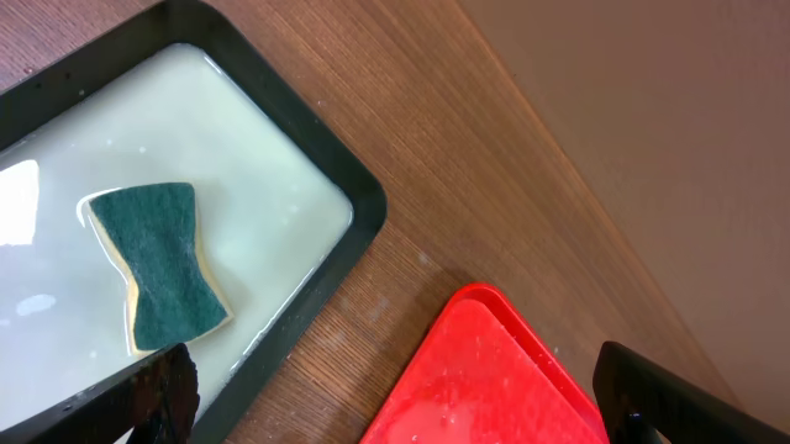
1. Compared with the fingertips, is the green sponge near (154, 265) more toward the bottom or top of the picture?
top
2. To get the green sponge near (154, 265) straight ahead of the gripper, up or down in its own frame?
down
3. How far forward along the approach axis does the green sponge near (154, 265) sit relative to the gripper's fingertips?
11 centimetres
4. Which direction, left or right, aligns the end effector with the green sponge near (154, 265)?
left
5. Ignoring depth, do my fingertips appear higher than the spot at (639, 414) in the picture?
yes
